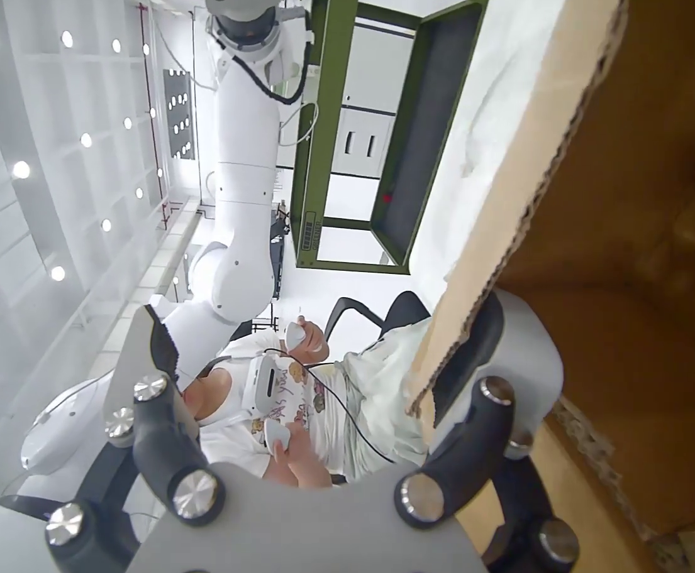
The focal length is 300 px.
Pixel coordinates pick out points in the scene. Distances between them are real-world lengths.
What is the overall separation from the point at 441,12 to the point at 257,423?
3.569 feet

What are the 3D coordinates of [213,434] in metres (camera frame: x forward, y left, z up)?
(0.696, 0.333, -0.366)

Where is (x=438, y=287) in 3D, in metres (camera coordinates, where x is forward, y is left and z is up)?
(0.506, -0.144, -0.002)

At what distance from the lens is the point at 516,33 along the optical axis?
0.33 meters

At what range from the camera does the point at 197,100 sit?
567.4cm

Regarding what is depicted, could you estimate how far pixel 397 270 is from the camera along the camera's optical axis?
0.89 metres

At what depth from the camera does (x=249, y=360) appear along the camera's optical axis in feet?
2.62

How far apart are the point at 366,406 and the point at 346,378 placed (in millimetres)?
164

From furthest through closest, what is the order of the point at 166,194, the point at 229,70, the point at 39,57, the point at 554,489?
the point at 166,194, the point at 39,57, the point at 229,70, the point at 554,489

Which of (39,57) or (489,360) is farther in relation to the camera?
(39,57)

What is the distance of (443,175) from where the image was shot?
48.0 centimetres

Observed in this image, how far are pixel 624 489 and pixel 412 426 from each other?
0.53 m

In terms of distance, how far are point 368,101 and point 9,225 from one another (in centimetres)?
481.6

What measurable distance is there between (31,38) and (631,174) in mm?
5928

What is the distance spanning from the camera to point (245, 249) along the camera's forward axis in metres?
0.40

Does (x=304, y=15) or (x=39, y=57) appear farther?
(x=39, y=57)

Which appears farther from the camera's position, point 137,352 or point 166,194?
point 166,194

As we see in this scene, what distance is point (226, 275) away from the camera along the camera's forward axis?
38.7 cm

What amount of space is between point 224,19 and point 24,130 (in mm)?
5288

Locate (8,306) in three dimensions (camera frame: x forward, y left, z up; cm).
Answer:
(336.0, 453.3, -27.2)

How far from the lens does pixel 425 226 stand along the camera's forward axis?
53.9cm

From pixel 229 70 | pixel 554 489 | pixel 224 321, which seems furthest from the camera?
pixel 224 321

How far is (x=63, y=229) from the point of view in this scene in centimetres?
405.0
